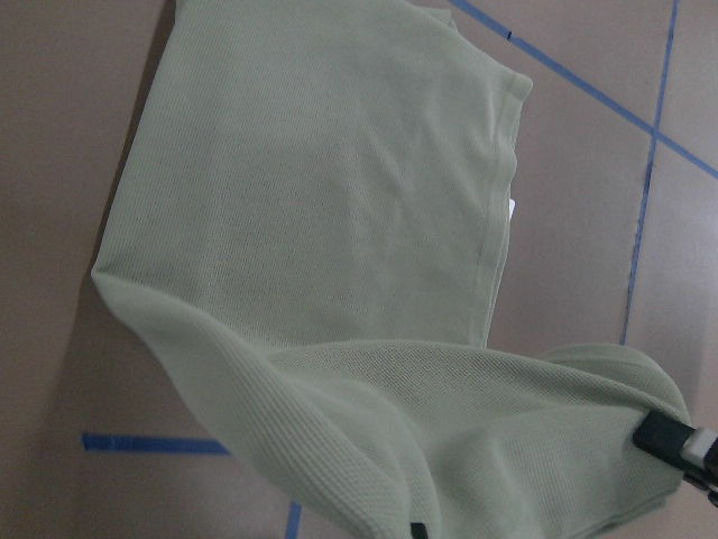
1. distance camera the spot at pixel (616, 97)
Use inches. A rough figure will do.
That's 23 inches.
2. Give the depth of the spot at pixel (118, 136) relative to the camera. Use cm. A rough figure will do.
I'd estimate 33 centimetres.
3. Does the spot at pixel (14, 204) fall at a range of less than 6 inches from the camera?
nope
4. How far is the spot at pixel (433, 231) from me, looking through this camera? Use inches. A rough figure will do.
Close to 18 inches.
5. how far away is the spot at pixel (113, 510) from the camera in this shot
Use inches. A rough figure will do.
About 13 inches from the camera.
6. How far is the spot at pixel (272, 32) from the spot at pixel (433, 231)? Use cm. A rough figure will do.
roughly 21 centimetres
